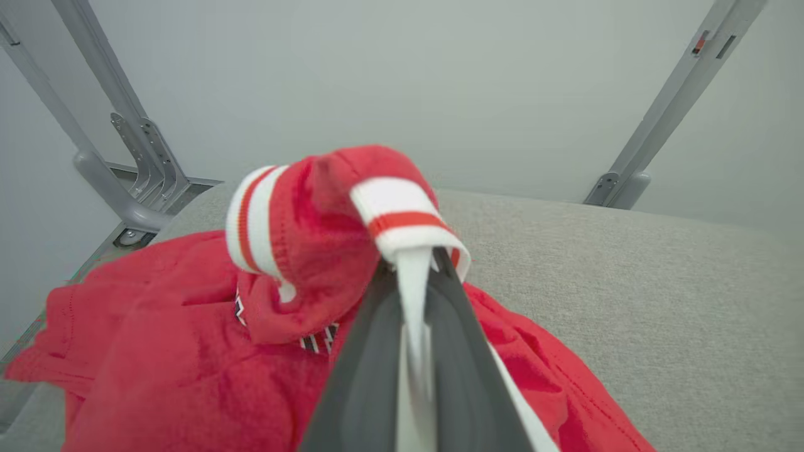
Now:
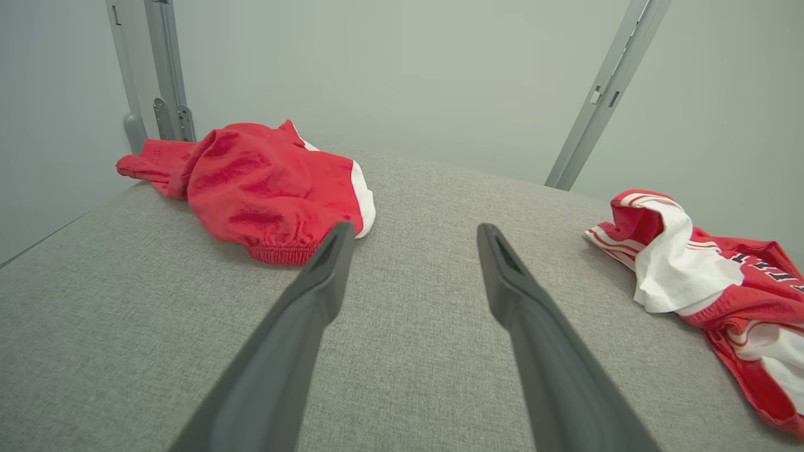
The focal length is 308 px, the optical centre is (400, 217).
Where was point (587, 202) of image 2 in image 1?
[713, 263]
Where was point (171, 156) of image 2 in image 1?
[93, 316]
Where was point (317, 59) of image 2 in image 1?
[291, 37]
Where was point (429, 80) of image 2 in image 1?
[453, 46]
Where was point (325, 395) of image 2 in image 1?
out of view
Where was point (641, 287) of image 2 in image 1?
out of view
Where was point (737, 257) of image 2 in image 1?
out of view
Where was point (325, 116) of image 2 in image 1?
[317, 110]
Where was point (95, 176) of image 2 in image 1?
[62, 238]
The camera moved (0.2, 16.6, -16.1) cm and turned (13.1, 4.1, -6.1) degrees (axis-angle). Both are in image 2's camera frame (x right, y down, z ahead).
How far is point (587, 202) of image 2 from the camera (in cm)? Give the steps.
Match in image 1: (713, 263)
Lens distortion: too large to triangulate
Depth ≈ 45.1 cm
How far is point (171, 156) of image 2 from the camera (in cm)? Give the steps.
Match in image 1: (93, 316)
Lens distortion: too large to triangulate
Depth ≈ 34.8 cm
